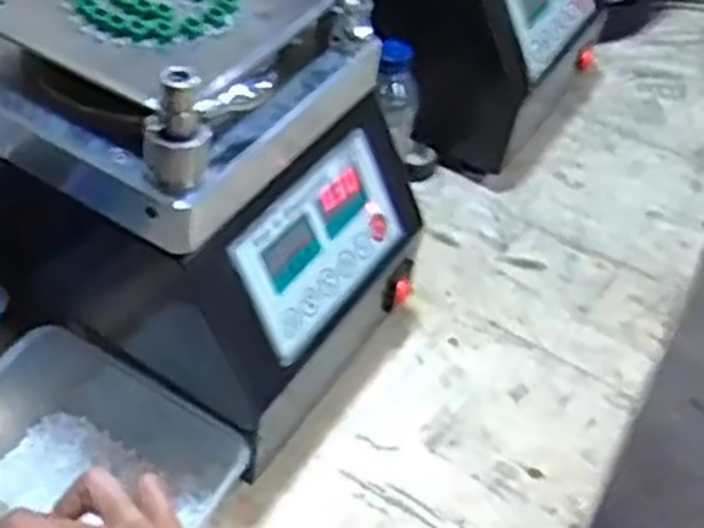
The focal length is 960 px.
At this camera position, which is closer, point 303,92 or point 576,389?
point 303,92

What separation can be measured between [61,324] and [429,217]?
36.1 centimetres

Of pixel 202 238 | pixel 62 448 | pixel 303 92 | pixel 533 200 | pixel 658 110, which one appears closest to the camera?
pixel 202 238

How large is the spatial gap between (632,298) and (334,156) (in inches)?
13.32

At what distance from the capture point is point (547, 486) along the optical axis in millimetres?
705

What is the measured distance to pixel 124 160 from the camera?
52.7 cm

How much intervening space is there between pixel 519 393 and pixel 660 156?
1.222 feet

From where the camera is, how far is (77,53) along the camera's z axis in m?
0.54

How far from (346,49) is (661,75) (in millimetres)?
617

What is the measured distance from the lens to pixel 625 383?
2.572 feet

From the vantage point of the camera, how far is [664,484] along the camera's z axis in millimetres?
1683

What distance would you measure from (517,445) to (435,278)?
0.532 ft

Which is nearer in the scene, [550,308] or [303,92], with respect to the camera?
[303,92]

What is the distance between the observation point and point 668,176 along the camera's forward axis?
98.8 cm

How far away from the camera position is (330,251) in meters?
0.64

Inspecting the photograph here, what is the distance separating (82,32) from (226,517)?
0.33 meters

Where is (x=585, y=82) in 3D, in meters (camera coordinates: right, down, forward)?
(0.258, -0.202, 1.073)

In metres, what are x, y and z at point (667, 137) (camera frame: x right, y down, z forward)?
(0.331, -0.135, 1.032)

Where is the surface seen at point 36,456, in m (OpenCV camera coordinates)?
(-0.213, 0.130, 0.649)

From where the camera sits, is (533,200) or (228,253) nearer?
(228,253)

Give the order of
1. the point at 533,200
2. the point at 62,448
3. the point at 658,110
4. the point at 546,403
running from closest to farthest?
the point at 62,448 < the point at 546,403 < the point at 533,200 < the point at 658,110

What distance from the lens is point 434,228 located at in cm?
88.1

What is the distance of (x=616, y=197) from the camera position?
0.95 metres
